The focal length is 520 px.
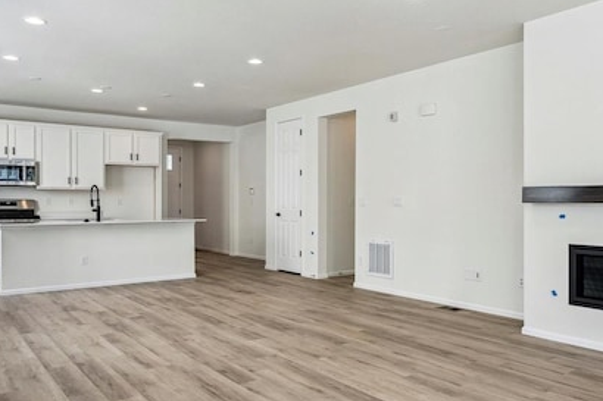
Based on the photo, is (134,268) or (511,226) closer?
(511,226)

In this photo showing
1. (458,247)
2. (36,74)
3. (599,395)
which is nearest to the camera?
(599,395)

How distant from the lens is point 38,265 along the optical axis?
692cm

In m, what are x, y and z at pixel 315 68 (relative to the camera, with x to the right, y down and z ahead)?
(0.17, -1.54, 6.07)

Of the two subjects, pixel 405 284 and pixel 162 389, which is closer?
pixel 162 389

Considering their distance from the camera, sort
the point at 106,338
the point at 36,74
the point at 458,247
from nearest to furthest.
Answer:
the point at 106,338
the point at 458,247
the point at 36,74

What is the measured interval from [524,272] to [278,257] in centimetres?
481

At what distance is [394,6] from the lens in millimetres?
4078

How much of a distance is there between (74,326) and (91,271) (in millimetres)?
2363

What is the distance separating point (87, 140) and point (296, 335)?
6.08 m

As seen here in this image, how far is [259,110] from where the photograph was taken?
9091 millimetres

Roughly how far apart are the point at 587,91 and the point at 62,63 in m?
5.41

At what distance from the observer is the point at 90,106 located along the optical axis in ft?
29.2

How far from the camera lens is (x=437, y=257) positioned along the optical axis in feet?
19.1

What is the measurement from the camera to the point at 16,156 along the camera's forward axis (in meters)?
8.46

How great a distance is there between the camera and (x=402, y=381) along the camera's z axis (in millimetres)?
3330

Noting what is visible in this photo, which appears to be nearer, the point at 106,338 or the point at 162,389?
the point at 162,389

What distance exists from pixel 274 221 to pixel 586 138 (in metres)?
5.56

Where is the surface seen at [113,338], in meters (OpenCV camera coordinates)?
(-1.58, 1.17, 4.56)

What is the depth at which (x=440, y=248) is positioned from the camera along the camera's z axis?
5774 mm

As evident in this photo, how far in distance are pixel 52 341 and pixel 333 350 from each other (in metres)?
2.36

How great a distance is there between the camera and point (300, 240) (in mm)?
8131

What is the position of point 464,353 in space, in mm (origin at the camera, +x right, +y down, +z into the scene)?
(1249, 1174, 3885)
